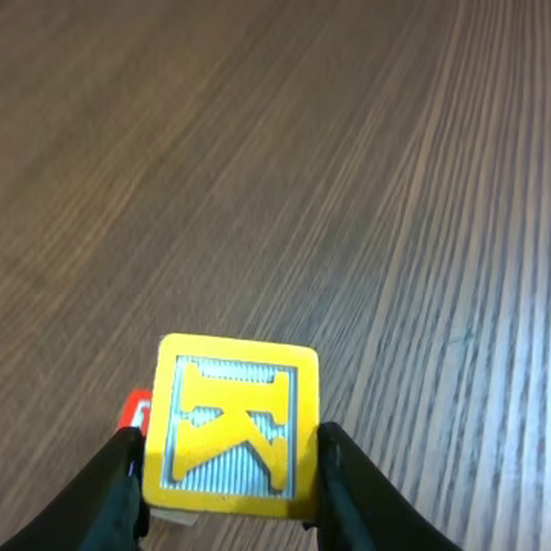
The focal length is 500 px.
Operator: If a torch held at the camera lights two identical objects, which ends up lit more weakly, the red-printed cube at (135, 409) or the yellow cube at (238, 421)?
Robot: the red-printed cube
Operator: If the yellow cube at (238, 421) and the red-printed cube at (135, 409) were accidentally swapped, on which side of the yellow cube at (238, 421) would the red-printed cube at (135, 409) then be, right or left?
Robot: right
Operator: Moving the red-printed cube at (135, 409) away from the photo's centre by pulling: which side is the puller on, left or right?
Robot: left
Operator: Under the rule 'ignore the red-printed cube at (135, 409) unless it is the nearer of it and the yellow cube at (238, 421) to the lens', is the red-printed cube at (135, 409) ignored?
Robot: yes
